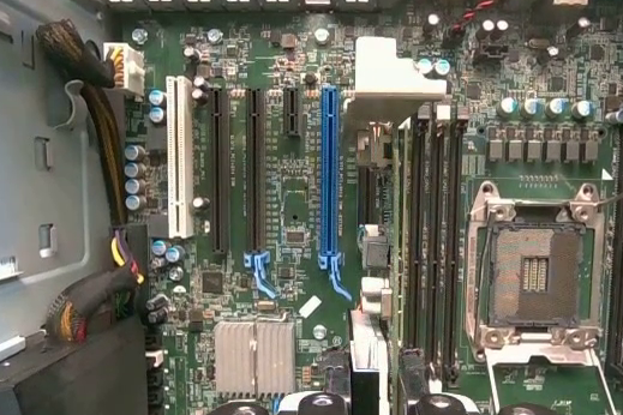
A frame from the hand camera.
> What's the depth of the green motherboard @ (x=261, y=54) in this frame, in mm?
Around 259 millimetres.
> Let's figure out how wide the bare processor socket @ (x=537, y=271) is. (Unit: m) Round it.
0.08 metres wide.
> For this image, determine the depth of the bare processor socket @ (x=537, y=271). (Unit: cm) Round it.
27 centimetres, roughly.
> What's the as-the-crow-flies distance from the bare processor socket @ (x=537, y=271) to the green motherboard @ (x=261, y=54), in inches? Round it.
~8 inches
